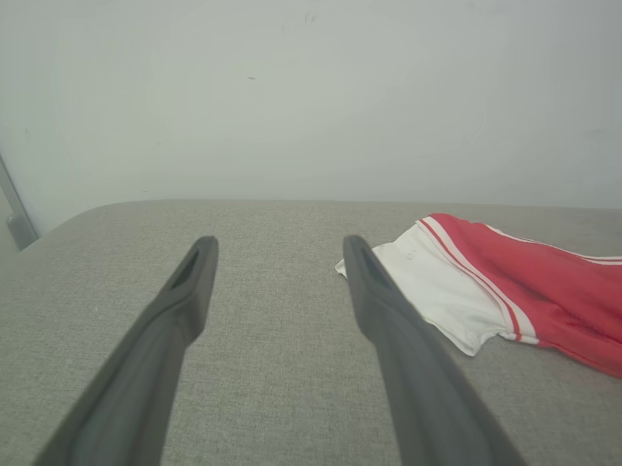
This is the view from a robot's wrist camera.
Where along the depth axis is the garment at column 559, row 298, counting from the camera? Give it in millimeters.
It's 258 millimeters away.
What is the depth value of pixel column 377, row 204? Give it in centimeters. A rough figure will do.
The depth is 47 centimeters.
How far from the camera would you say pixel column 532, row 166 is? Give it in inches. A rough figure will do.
Depth: 25 inches.
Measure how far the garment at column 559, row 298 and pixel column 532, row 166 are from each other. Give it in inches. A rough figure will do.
About 19 inches apart.
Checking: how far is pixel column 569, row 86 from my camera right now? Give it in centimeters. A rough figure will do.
About 56 centimeters from the camera.
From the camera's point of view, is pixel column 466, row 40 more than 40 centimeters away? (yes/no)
Yes
